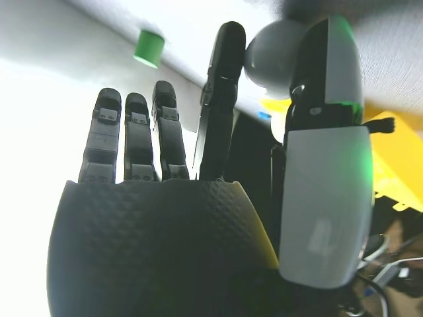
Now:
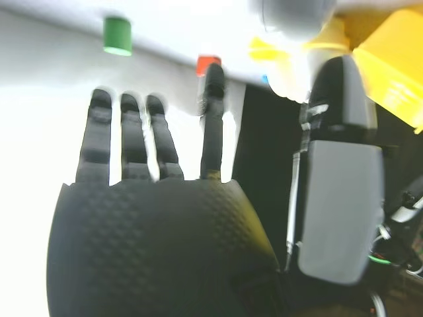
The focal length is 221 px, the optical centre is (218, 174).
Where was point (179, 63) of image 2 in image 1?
[189, 80]
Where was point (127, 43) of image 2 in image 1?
[156, 57]
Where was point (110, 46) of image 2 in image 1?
[140, 56]
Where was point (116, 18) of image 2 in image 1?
[152, 33]
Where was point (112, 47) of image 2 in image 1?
[141, 58]
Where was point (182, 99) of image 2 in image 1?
[183, 112]
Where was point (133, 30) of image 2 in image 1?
[165, 46]
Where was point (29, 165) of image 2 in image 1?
[18, 139]
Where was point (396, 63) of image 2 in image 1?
[377, 151]
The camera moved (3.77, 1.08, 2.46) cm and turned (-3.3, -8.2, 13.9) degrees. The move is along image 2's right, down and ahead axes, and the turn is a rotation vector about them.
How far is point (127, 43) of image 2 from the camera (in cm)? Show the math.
In image 1: (156, 57)
Lens distortion: small
Corrected for the turn = (156, 57) rotated by (3.3, 8.2, -13.9) degrees = (160, 60)
Parallax in x = 160 − 127 = 33 px
Pixels from centre = 160 − 218 = -58 px
Depth = (focal length × move right − pixels from centre × move ahead) ÷ parallax = (221 × 3.77 − (-58) × 2.46) ÷ 33 = (833.17 − (-142.68)) ÷ 33 = 975.85 ÷ 33 = 29.6 cm
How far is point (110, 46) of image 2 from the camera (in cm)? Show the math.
In image 1: (140, 56)
Lens distortion: small
Corrected for the turn = (140, 56) rotated by (3.3, 8.2, -13.9) degrees = (145, 64)
Parallax in x = 145 − 110 = 35 px
Pixels from centre = 145 − 218 = -73 px
Depth = (focal length × move right − pixels from centre × move ahead) ÷ parallax = (221 × 3.77 − (-73) × 2.46) ÷ 35 = (833.17 − (-179.58)) ÷ 35 = 1012.75 ÷ 35 = 28.9 cm
